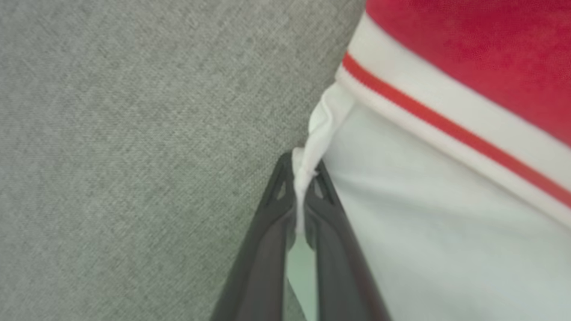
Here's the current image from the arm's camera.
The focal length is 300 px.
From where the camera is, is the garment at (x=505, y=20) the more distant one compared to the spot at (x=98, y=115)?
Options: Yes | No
No
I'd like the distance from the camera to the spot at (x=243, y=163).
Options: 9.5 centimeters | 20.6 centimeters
9.5 centimeters
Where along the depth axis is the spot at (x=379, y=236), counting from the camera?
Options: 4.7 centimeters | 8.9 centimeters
8.9 centimeters
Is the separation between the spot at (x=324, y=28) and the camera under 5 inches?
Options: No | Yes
Yes
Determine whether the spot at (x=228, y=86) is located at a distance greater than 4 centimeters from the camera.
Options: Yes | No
Yes
